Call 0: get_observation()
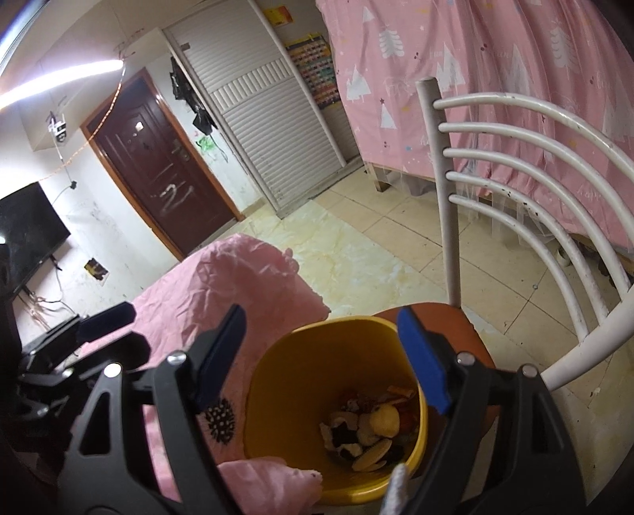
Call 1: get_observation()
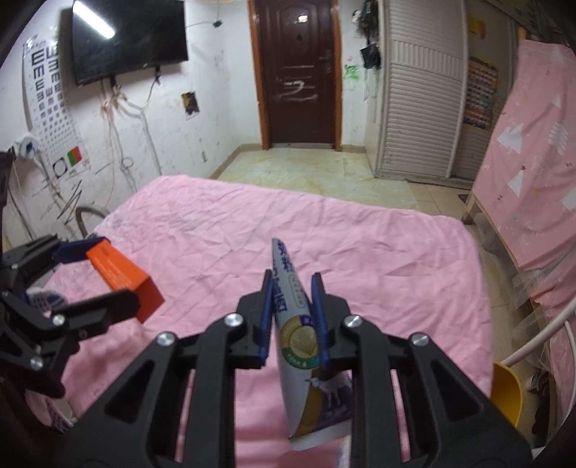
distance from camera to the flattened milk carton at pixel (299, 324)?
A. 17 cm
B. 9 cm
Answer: B
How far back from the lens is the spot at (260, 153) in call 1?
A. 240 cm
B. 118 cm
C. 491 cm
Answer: A
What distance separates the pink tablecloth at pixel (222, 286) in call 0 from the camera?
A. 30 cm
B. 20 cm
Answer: A
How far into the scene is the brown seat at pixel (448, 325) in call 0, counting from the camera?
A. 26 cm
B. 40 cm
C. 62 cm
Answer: B
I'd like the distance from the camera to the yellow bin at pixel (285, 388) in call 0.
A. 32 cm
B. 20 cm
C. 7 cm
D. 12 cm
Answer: A
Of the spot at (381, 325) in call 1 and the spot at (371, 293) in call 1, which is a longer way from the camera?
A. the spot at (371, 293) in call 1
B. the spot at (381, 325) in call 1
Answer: A
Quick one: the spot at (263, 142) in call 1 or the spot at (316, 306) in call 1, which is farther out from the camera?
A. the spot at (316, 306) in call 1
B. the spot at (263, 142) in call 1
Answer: B
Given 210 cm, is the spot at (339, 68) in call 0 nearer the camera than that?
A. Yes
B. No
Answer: A
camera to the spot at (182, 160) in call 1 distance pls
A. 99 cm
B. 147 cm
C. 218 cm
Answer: B
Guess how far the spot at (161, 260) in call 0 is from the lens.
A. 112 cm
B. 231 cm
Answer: B
